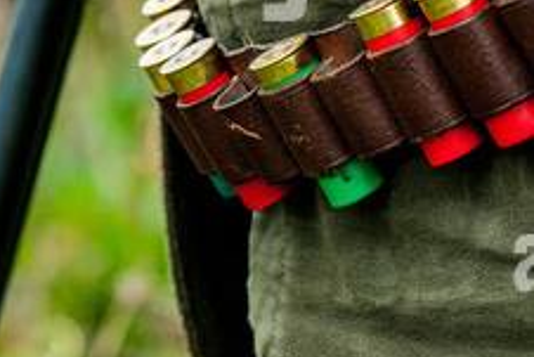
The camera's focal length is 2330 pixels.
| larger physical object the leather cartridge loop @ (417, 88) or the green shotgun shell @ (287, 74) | green shotgun shell |
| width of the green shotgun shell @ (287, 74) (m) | 0.021 |
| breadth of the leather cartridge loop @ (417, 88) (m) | 0.022 |
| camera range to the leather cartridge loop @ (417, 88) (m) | 0.833 |
